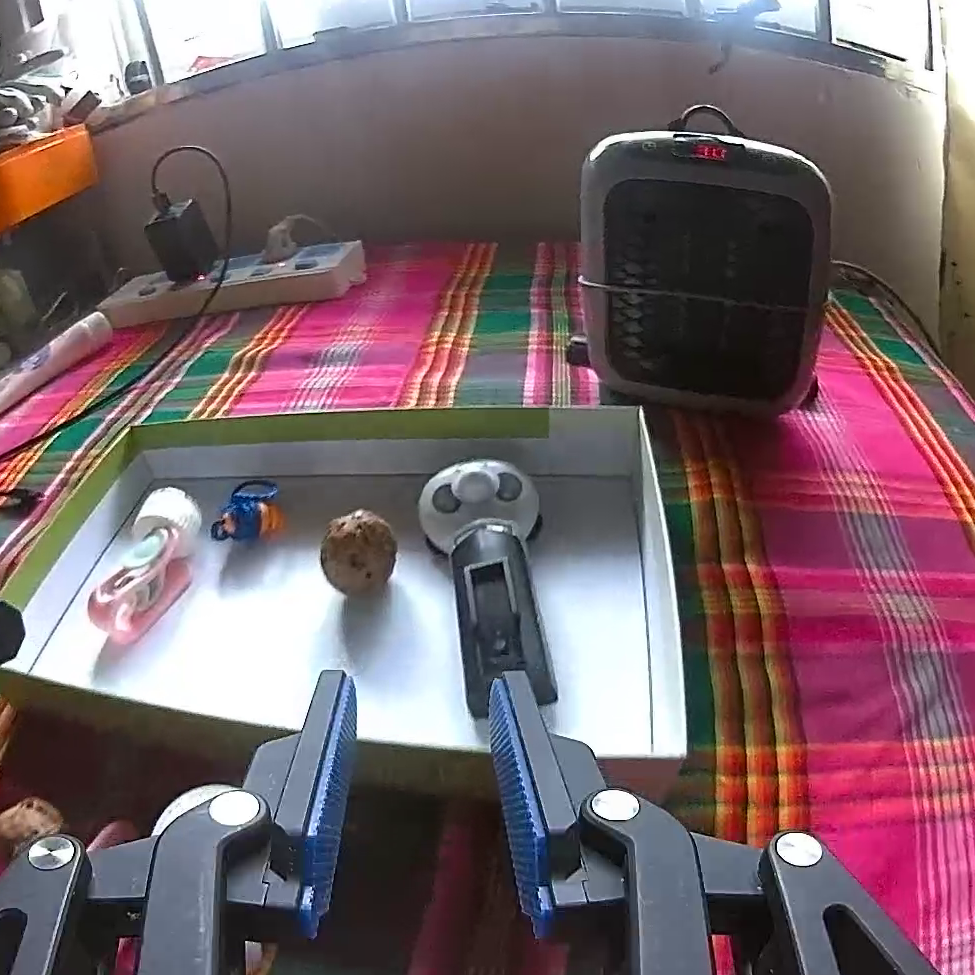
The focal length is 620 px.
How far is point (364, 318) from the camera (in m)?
0.417
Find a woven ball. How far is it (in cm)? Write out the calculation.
Location: (357, 547)
Endpoints: (359, 510), (359, 593)
Size in the image = 593 - 510 = 83 px
Actual size ≈ 2.9 cm
Depth = focal length · actual size / size in the image = 620 · 2.9 / 83 = 21.7 cm
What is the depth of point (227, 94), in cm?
49.8
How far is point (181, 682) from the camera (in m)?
0.208
